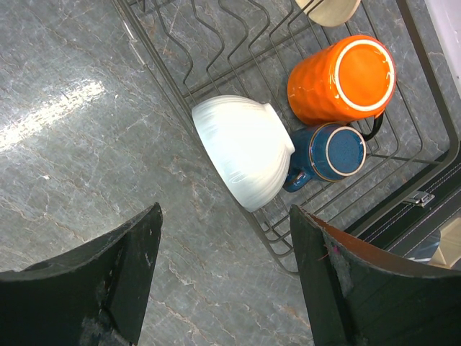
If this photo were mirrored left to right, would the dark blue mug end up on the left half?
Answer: yes
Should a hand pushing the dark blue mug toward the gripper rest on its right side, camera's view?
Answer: yes
